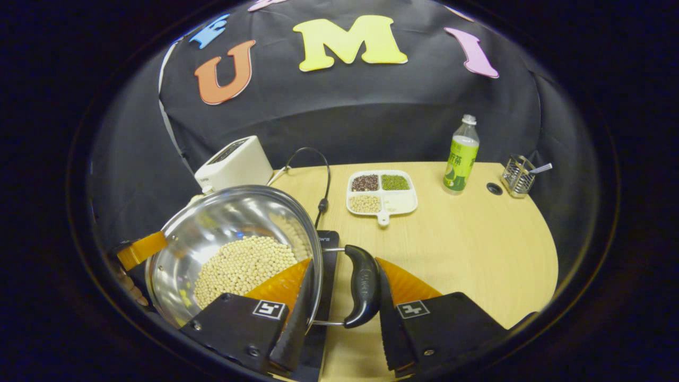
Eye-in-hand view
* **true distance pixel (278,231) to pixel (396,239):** 21.1 centimeters
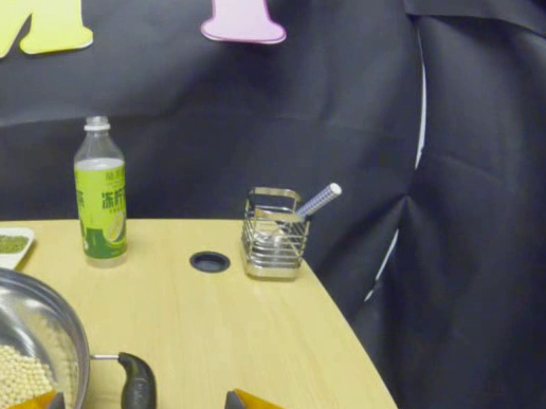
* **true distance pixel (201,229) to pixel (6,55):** 56.6 centimeters
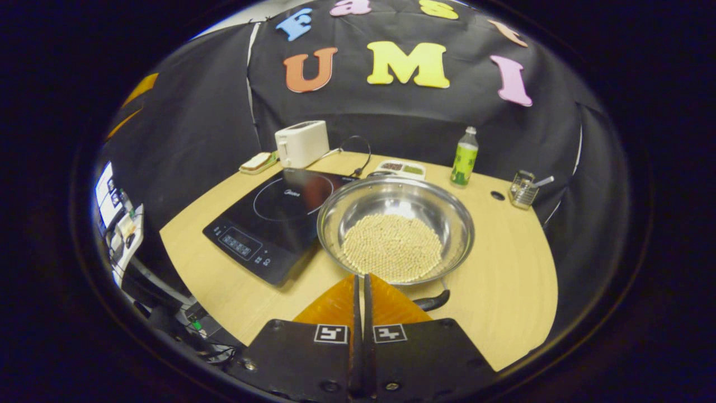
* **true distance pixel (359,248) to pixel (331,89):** 79.5 centimeters
